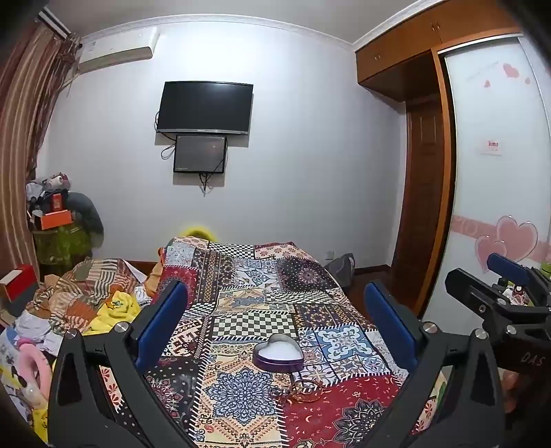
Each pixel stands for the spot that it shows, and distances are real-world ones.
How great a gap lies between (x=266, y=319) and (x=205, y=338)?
17.0cm

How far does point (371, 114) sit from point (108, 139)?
248.5cm

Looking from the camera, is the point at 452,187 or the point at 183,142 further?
the point at 183,142

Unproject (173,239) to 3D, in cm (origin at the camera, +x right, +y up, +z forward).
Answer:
(-50.8, -8.6, 95.9)

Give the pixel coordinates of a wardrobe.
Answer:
(499, 172)

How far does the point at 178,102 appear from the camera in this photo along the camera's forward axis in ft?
4.272

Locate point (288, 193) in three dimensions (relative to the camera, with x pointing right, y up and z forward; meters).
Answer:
(0.098, 0.243, 1.776)

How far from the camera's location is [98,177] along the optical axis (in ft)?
4.199

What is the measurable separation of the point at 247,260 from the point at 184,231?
84.8 cm

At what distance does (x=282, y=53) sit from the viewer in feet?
4.834

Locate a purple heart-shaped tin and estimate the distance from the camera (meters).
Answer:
[278, 353], 0.365 meters

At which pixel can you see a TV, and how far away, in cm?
(204, 107), 137.0 cm

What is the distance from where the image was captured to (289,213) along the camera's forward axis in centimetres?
181.8

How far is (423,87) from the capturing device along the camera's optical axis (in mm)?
1356

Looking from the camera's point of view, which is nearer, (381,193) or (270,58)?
(270,58)

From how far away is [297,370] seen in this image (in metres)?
0.336

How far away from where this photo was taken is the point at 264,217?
1767 mm

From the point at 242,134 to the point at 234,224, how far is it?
72.9cm

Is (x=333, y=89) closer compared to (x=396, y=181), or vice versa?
(x=333, y=89)

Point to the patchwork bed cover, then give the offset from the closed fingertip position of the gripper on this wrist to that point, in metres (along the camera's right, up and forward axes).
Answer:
[240,310], offset (-0.097, -0.208, 0.411)

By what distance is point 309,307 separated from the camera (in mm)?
596
